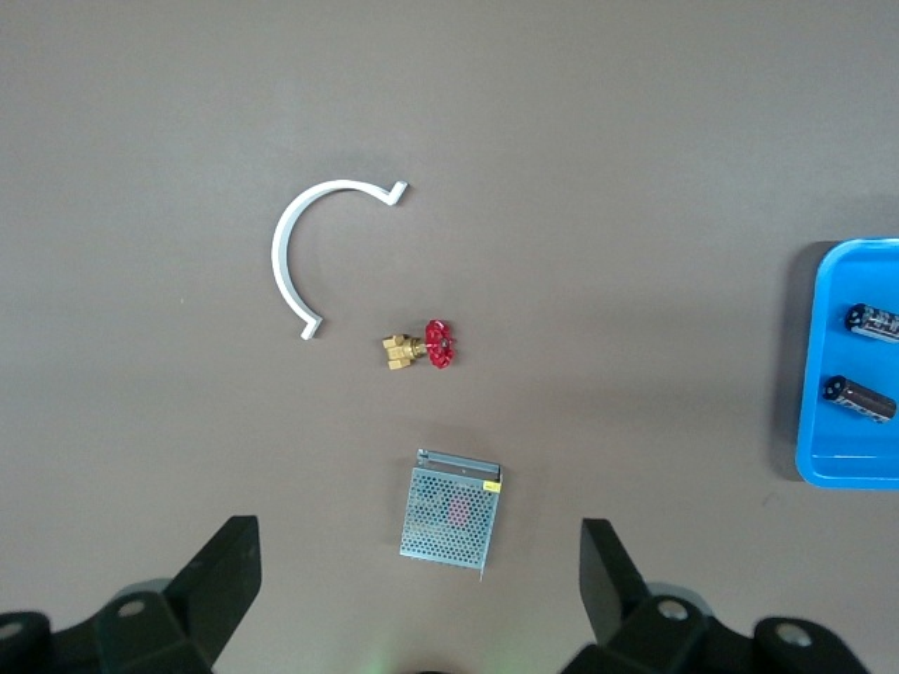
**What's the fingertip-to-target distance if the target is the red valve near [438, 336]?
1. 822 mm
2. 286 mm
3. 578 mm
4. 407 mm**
4

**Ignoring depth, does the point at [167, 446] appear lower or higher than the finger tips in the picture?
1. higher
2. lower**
1

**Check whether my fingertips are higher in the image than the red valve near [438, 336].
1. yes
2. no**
2

